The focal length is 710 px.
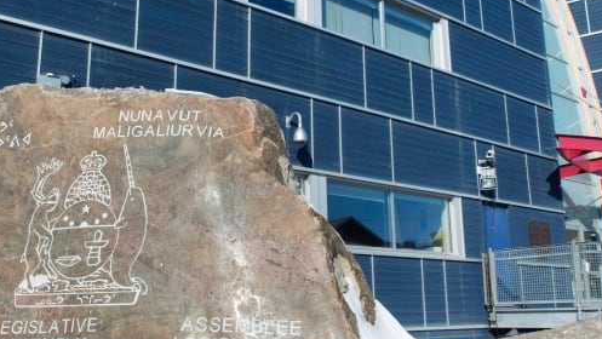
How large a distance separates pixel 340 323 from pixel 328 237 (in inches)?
27.7

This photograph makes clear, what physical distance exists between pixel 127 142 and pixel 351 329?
7.61 feet

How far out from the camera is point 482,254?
14.7 metres

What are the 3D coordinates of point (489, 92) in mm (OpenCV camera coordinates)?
(4246, -1729, 15925)

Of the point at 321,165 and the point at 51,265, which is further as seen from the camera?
the point at 321,165

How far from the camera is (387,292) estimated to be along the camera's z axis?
12.6m

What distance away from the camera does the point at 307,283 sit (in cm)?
519

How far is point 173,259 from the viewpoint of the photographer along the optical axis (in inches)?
212

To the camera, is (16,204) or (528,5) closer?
(16,204)

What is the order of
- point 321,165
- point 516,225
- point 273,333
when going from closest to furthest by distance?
point 273,333
point 321,165
point 516,225

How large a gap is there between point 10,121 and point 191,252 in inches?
77.6

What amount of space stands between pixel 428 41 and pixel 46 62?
8.61 metres

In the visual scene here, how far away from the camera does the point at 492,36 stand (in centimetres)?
1655

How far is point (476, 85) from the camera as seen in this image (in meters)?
15.6

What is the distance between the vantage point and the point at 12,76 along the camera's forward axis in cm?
924

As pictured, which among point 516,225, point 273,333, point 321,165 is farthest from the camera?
point 516,225

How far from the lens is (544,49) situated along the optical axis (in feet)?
59.2

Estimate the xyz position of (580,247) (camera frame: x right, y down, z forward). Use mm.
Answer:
(5298, 1480, 13436)

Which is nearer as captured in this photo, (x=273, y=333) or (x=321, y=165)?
(x=273, y=333)

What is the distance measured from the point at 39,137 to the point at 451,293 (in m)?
9.88

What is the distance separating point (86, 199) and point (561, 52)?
59.6ft

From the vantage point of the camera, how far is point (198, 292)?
17.3 feet

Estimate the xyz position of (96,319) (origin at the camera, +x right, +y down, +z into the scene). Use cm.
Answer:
(-156, 114, 535)
